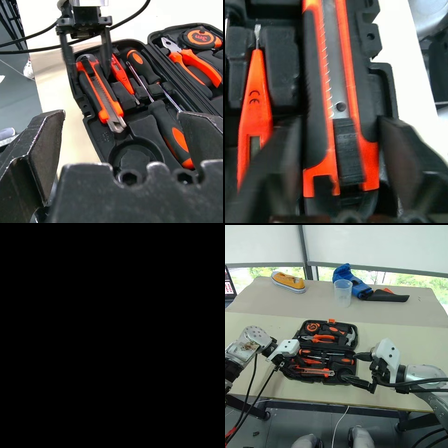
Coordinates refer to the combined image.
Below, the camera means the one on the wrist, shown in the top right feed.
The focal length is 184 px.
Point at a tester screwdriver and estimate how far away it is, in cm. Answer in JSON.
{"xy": [253, 106], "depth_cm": 9.5}
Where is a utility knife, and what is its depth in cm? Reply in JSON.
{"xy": [333, 116], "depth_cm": 9.5}
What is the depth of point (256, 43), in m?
0.108
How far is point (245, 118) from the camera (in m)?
0.093
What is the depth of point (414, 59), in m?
0.143
